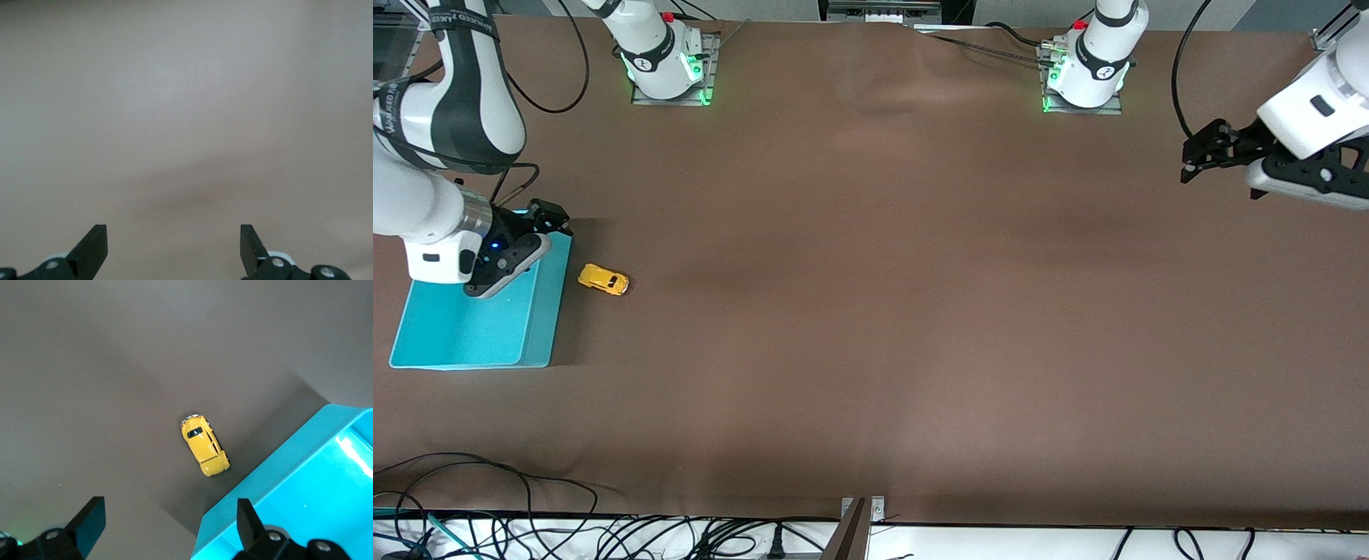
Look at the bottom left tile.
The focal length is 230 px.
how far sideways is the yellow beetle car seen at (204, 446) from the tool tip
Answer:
Right: 38 millimetres.
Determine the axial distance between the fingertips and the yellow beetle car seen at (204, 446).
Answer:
192 millimetres.
